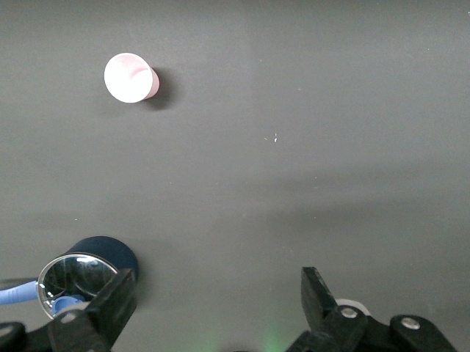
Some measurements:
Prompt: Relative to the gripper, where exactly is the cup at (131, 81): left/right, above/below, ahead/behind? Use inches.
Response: 6.6 in left / 7.8 in up / 12.9 in forward

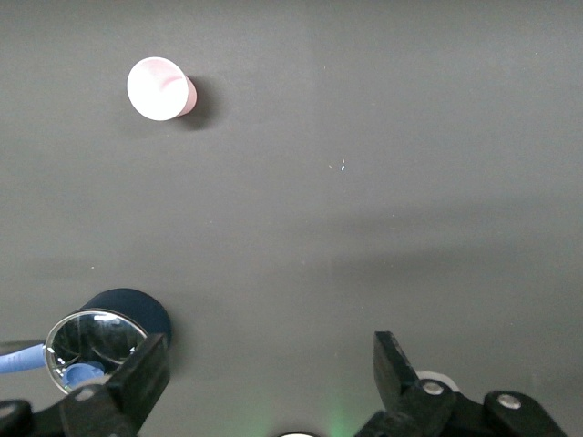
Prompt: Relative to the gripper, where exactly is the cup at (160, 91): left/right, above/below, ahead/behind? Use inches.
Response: 6.6 in left / 8.2 in up / 12.7 in forward

